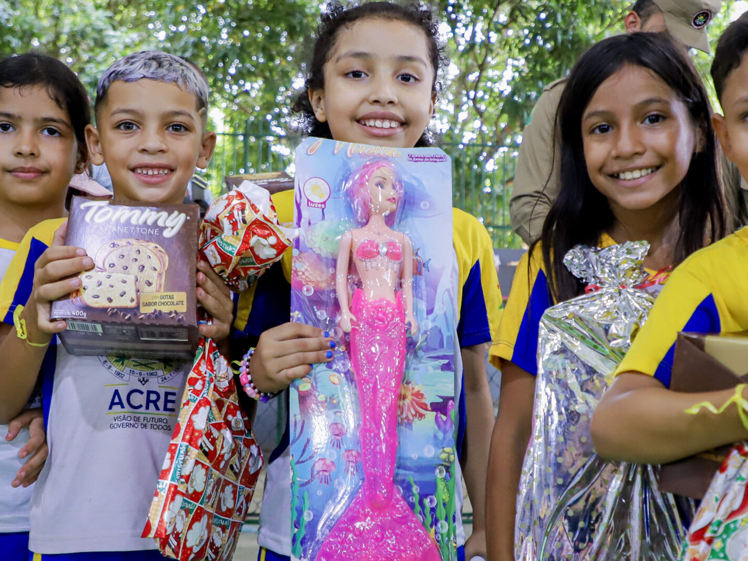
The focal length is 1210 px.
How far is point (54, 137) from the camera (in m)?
1.757
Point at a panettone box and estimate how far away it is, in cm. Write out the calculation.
Position in the image: (133, 280)
Edges: (127, 354), (137, 203)
Apparent span = sqrt((137 - 127)^2 + (354 - 203)^2) = 151 px
Real span: about 17.5 cm
Distance = focal length * real span / apparent span = 1210 * 17.5 / 151 = 140.2 cm
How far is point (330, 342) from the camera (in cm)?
134.1
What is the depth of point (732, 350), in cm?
105.1
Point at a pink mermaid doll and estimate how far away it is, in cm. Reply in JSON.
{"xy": [377, 390], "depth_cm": 133.1}
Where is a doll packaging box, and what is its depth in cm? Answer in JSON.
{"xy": [375, 381], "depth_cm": 133.2}
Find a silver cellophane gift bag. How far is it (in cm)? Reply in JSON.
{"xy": [561, 460], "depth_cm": 124.6}
